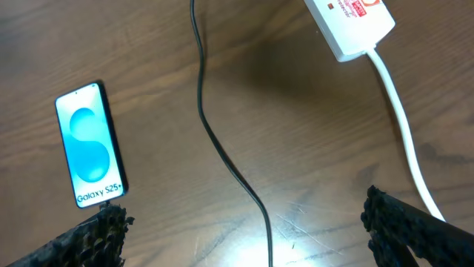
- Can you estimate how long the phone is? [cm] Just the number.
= 15.5
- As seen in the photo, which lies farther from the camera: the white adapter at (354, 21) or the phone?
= phone
